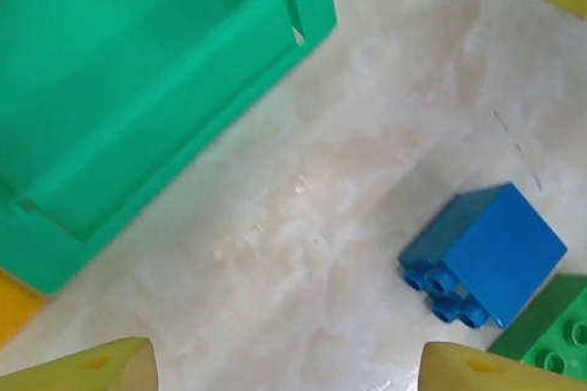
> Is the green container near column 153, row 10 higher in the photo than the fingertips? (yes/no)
Yes.
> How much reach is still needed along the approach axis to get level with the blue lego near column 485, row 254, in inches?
Around 2.5 in.
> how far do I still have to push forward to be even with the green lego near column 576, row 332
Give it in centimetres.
Around 6.5 cm.
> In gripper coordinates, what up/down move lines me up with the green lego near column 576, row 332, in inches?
2.0 in down.
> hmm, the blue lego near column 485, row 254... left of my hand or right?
Right.
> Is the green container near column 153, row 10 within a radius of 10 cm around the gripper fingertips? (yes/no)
No.
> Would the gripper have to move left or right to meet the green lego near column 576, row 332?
Right.
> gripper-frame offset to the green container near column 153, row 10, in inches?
1.9 in to the left, then 2.1 in up, then 4.5 in forward.
